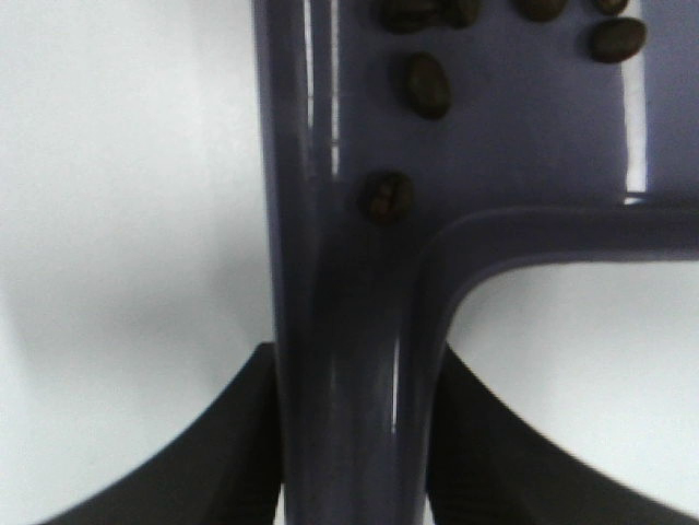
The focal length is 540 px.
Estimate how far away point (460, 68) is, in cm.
10.3
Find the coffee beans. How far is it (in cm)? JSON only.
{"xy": [427, 85], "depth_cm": 9.9}
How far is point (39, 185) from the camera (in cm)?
12.6
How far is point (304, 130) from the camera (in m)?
0.106
